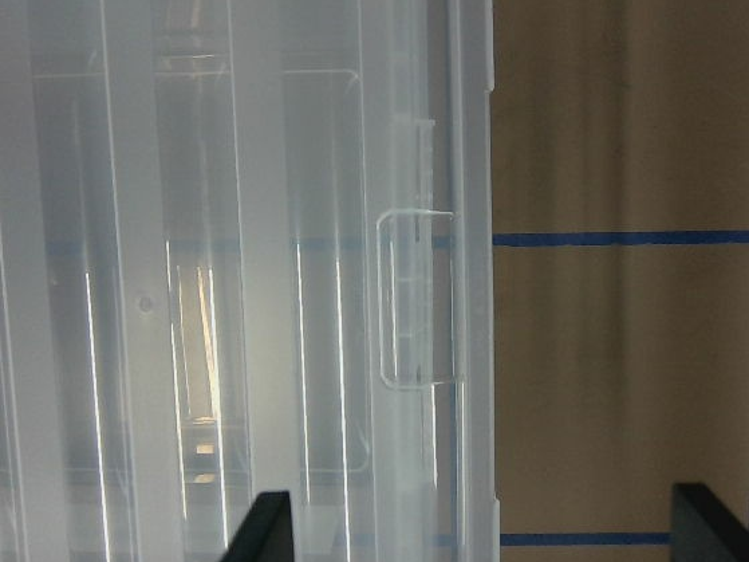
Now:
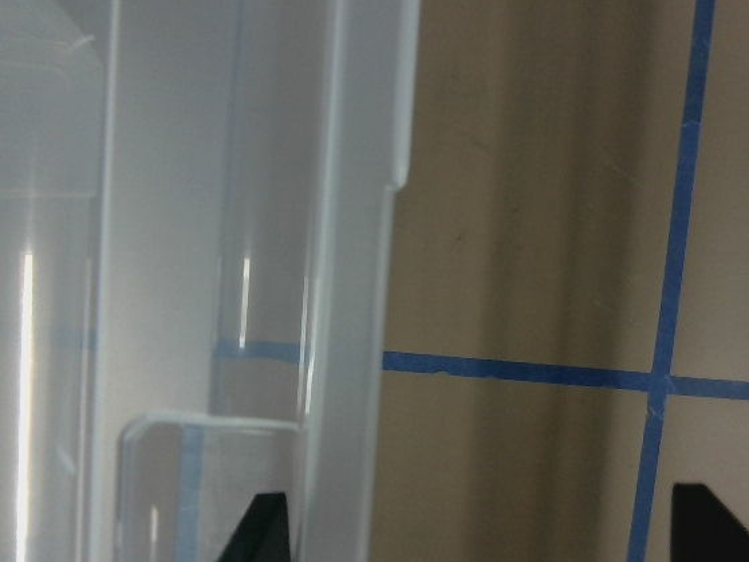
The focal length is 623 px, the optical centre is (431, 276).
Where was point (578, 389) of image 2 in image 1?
[709, 246]
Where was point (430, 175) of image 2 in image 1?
[593, 110]
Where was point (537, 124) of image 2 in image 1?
[663, 66]
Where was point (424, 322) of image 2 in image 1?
[597, 210]
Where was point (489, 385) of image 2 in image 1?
[646, 249]
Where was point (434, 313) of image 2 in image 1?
[604, 203]
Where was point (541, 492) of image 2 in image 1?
[690, 321]
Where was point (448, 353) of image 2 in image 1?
[616, 230]
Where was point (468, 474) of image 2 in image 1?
[637, 312]
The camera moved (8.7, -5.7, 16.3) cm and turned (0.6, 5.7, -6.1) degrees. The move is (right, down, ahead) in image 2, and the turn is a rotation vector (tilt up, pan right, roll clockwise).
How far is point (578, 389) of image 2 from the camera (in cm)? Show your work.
Match in image 1: (709, 246)
Lens distortion: small
Without the rotation = (709, 246) rotated by (-0.6, -5.7, 6.1) degrees = (639, 279)
Disparity in y = 279 − 389 = -110 px
Pixels from centre = 279 − 276 = 3 px
Depth = (focal length × move down − pixels from centre × move ahead) ÷ disparity = (623 × (-5.7) − 3 × 16.3) ÷ (-110) = (-3551.1 − 48.9) ÷ (-110) = -3600 ÷ (-110) = 32.7 cm
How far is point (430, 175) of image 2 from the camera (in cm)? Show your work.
Match in image 1: (593, 110)
Lens distortion: small
Without the rotation = (593, 110) rotated by (-0.6, -5.7, 6.1) degrees = (544, 135)
Disparity in x = 544 − 430 = 114 px
Pixels from centre = 544 − 431 = 113 px
Depth = (focal length × move right − pixels from centre × move ahead) ÷ disparity = (623 × 8.7 − 113 × 16.3) ÷ 114 = (5420.1 − 1841.9) ÷ 114 = 3578.2 ÷ 114 = 31.4 cm
